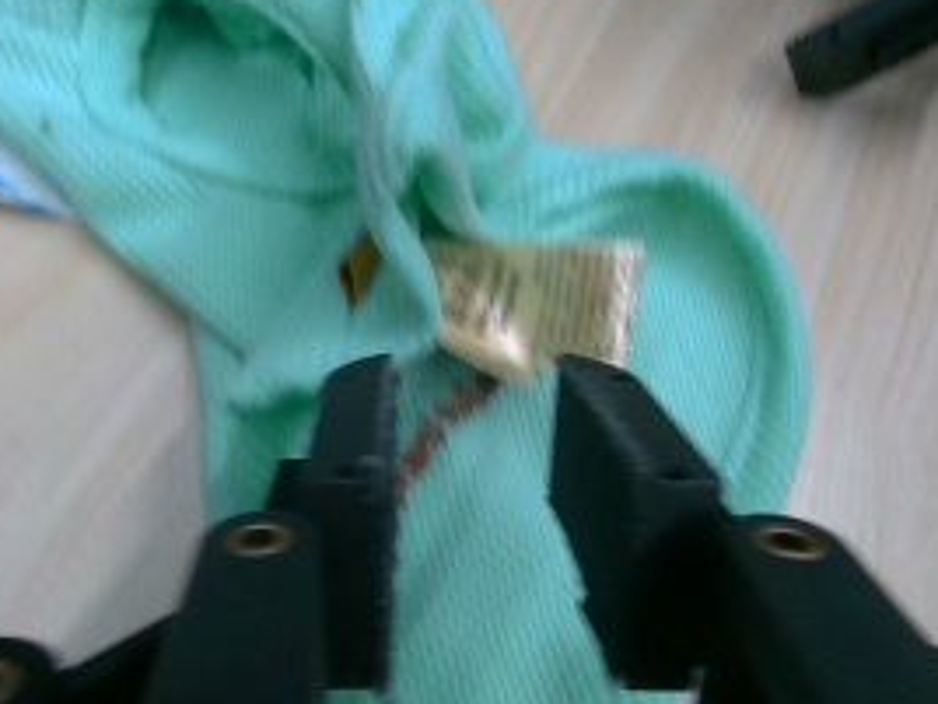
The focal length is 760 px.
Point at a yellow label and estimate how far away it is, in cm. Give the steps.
Position in the image: (533, 302)
Edge pixels: (533, 380), (535, 247)
Size in the image = sqrt((535 - 533)^2 + (380 - 247)^2) = 133 px
Physical size: about 2.6 cm
Depth = focal length * physical size / size in the image = 760 * 2.6 / 133 = 14.9 cm
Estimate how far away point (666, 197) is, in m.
0.180
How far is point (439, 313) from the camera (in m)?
0.129
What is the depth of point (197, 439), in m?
0.151
